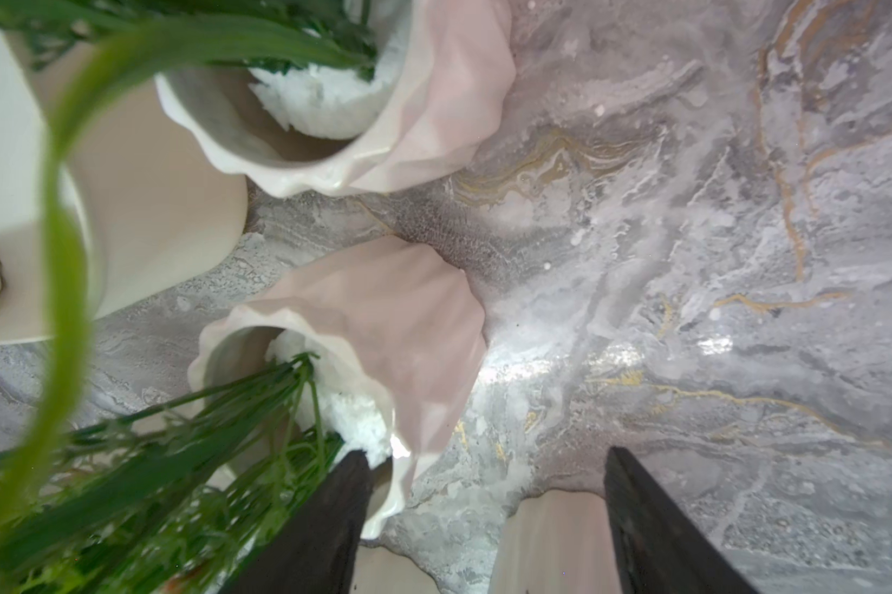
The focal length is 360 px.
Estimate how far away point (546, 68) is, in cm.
14.3
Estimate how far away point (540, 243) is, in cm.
16.2
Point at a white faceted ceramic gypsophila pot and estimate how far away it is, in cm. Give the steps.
Location: (382, 306)
Opposite edges: (275, 285), (450, 436)
Size in pixels = sqrt((450 - 275)**2 + (436 - 285)**2) = 231 px
Actual size ~ 7.9 cm
Distance = focal length * actual size / size in pixels = 360 * 7.9 / 231 = 12.3 cm
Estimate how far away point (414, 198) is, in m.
0.173
